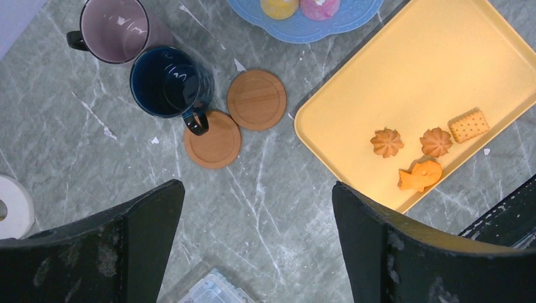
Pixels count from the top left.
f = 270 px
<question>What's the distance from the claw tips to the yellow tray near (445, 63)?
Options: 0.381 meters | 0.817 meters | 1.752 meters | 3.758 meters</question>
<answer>0.381 meters</answer>
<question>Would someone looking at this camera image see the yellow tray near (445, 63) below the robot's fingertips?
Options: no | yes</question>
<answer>no</answer>
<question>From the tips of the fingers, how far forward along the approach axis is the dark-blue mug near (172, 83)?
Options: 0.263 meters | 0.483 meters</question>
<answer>0.263 meters</answer>
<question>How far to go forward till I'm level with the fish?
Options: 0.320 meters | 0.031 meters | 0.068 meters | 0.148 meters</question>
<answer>0.148 meters</answer>
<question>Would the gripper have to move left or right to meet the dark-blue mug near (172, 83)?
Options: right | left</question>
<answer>left</answer>
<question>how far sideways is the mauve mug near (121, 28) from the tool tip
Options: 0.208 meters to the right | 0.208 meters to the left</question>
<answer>0.208 meters to the left</answer>
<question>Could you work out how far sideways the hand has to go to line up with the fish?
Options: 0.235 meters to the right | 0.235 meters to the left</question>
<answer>0.235 meters to the right</answer>
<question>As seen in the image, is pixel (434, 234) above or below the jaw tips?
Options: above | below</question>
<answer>below</answer>
